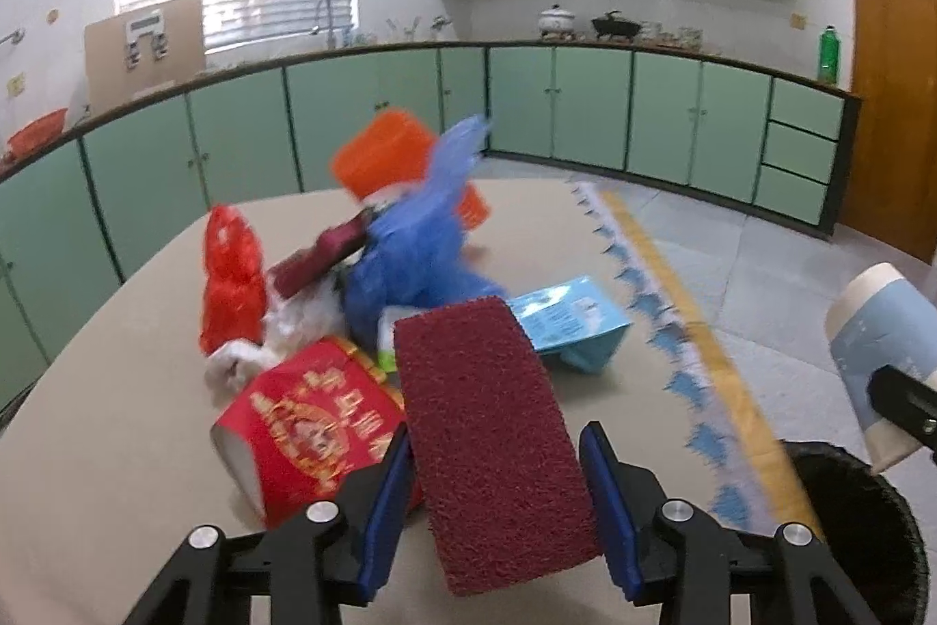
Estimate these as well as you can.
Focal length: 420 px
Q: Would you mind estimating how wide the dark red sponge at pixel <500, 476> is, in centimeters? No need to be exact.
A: 4 cm or so.
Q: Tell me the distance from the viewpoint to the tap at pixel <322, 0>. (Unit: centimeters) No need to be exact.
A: Approximately 157 cm.
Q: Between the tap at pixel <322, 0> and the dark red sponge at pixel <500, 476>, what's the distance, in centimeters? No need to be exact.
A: Roughly 246 cm.
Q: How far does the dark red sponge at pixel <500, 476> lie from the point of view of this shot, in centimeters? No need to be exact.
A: I'd say 10 cm.
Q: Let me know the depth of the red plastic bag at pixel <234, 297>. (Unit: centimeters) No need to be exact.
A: Approximately 20 cm.
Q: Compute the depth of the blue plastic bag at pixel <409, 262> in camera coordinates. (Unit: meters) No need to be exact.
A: It's roughly 0.20 m from the lens.
